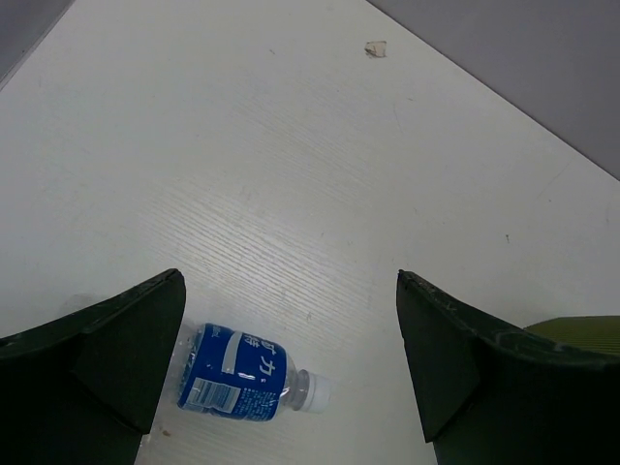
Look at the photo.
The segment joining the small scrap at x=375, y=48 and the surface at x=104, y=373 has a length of 44 cm.
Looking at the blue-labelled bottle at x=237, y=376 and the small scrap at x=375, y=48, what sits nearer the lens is the blue-labelled bottle.
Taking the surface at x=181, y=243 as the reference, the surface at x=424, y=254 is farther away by 7 cm.
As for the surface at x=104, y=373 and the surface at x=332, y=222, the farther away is the surface at x=332, y=222.
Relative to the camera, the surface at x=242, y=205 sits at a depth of 35 cm.
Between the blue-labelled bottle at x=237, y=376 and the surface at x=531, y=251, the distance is 37 cm.
